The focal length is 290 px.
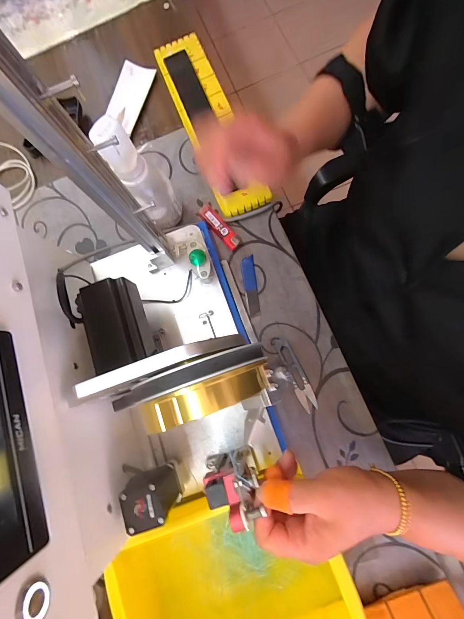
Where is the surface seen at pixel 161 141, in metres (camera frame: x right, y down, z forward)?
(-0.120, -0.285, 0.486)

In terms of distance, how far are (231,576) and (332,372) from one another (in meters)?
0.29

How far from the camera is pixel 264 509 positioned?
24.7 cm

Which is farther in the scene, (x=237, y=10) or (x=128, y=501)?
(x=237, y=10)

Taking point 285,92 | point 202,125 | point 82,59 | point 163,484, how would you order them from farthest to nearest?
point 285,92 > point 82,59 > point 202,125 > point 163,484

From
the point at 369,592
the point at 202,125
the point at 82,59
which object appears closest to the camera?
the point at 369,592

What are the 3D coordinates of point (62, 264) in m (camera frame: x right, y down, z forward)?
(-0.213, -0.057, 0.361)

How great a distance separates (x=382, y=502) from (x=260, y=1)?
1.91 metres

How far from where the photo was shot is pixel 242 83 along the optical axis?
1.24 metres

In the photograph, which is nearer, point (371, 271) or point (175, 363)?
point (175, 363)

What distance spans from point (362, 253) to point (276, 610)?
1.456 feet

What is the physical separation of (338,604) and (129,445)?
0.31 metres

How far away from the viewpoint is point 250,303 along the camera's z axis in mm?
421

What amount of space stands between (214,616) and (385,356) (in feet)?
1.27

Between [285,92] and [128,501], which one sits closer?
[128,501]

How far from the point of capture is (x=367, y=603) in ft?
1.12

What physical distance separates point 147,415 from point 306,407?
24.7 cm

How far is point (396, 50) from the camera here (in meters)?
0.26

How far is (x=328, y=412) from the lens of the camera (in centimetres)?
39.1

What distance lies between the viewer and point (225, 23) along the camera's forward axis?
1.28 metres

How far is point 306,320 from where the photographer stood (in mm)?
409

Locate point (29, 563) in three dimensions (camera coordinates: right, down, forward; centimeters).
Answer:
(-11.4, 14.3, 16.1)

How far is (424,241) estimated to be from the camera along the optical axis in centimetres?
22.5
